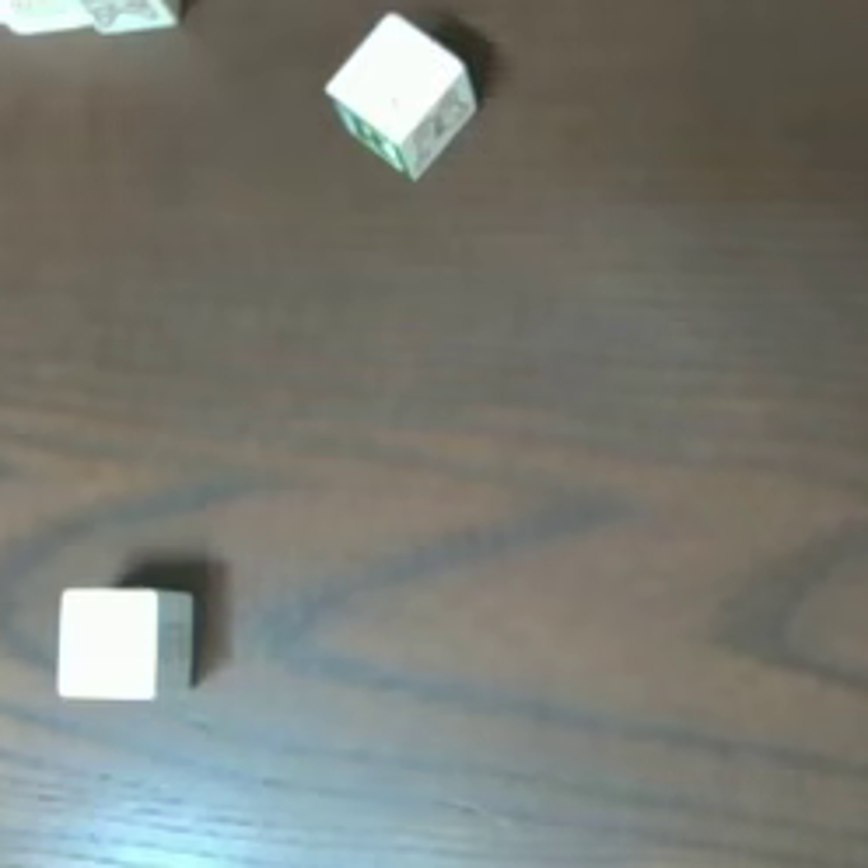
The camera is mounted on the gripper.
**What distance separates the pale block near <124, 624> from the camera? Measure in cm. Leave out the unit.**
31.9

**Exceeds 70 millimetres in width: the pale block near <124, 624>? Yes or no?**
no

